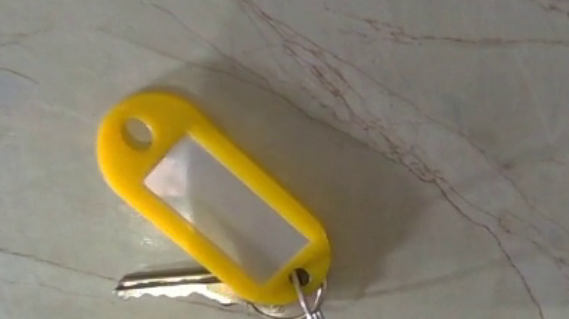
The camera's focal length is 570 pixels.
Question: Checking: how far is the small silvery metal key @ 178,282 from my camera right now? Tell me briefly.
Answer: Approximately 11.3 centimetres.

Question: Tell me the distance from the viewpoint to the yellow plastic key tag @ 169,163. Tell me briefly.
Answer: 10.2 centimetres, roughly.

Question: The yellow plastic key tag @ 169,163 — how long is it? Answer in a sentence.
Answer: It comes to about 4.9 centimetres.

